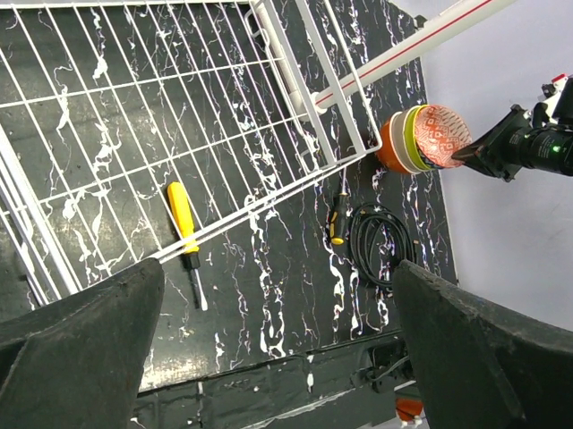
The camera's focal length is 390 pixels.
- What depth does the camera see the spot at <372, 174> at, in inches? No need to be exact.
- Around 28 in.
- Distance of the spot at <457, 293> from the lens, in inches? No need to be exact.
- Around 4 in.
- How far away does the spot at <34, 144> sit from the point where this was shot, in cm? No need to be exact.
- Around 36 cm.
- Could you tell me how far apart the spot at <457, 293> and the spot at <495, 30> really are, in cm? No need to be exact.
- Around 97 cm.
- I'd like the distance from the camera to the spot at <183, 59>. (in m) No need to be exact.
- Around 0.49 m.
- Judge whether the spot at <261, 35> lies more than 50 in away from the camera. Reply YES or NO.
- NO.
